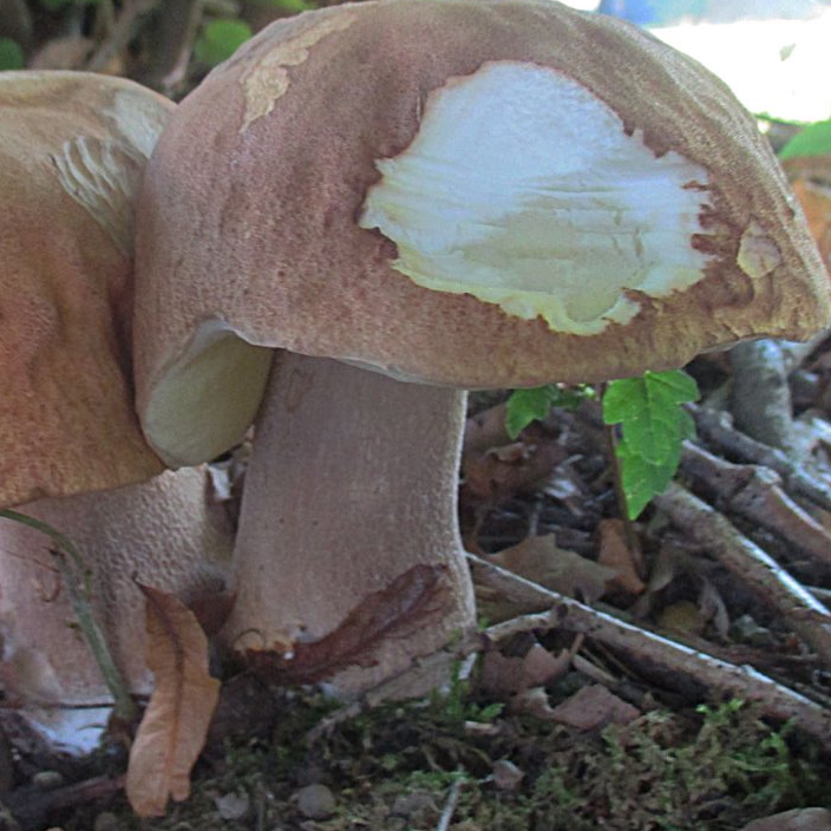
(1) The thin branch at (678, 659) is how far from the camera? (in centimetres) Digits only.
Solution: 25.5
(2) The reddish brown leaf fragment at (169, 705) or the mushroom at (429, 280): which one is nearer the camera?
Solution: mushroom
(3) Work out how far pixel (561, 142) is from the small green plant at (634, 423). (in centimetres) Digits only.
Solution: 7.2
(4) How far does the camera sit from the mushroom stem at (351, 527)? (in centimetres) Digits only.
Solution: 25.9
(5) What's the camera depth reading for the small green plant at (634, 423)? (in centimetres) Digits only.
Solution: 24.8
